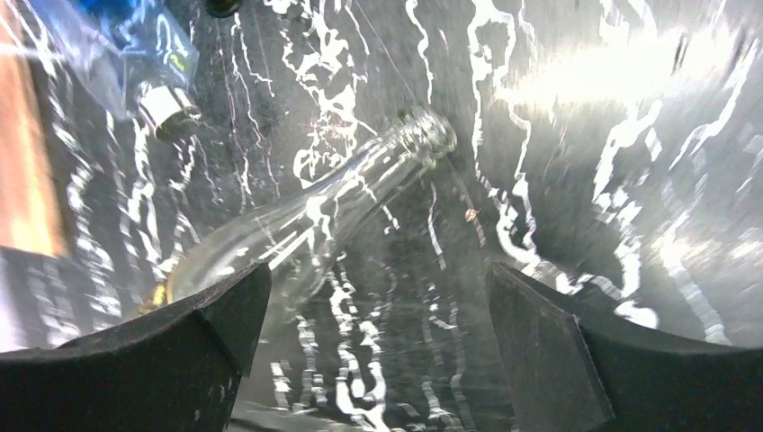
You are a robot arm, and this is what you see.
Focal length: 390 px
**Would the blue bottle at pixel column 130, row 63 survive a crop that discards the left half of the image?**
No.

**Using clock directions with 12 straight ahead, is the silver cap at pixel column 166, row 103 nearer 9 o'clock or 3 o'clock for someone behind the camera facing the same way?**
9 o'clock.

